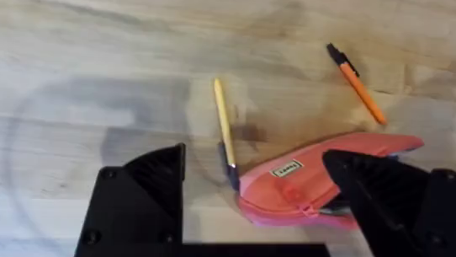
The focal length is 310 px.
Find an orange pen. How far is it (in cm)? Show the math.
Pixel: (348, 70)
Edge pixels: (329, 44), (386, 123)
Span in the image = √((386 − 329)² + (123 − 44)²) = 97 px
Real span ≈ 14.1 cm
Depth = focal length × real span / span in the image = 310 × 14.1 / 97 = 45.1 cm
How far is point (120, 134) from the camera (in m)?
0.385
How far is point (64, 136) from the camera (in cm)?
37.3
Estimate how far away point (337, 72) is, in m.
0.442
